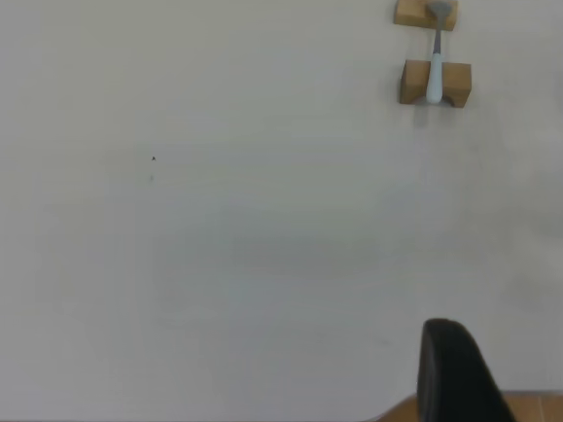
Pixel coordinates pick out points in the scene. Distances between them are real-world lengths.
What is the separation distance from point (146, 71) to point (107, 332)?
0.851 feet

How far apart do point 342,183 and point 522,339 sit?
0.20m

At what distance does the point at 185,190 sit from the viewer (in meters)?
0.53

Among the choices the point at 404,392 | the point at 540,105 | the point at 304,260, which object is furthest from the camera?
the point at 540,105

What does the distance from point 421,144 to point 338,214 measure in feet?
0.34

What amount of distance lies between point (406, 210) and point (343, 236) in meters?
0.06

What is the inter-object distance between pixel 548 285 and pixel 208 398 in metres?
0.29

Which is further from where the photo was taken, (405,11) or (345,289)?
(405,11)

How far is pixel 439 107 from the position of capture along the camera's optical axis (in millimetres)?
560

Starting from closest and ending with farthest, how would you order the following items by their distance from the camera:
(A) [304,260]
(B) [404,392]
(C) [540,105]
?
(B) [404,392]
(A) [304,260]
(C) [540,105]

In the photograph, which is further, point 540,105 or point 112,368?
point 540,105

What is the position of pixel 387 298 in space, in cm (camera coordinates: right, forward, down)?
(8.6, 48.1, 7.2)

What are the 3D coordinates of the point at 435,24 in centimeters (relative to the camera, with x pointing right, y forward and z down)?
(15.1, 59.2, -18.4)

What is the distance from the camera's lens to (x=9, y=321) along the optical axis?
1.602 feet

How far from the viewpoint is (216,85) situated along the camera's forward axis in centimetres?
58.2

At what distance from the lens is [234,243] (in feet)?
1.67

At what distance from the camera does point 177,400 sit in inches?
17.92

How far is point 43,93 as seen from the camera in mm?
586

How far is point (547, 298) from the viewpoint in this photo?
47.5cm

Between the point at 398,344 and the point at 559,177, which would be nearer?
the point at 398,344

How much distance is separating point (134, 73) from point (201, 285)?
23.3 cm

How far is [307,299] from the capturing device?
484mm

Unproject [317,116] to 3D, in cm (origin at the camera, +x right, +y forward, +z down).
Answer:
(3.4, 56.2, -8.9)
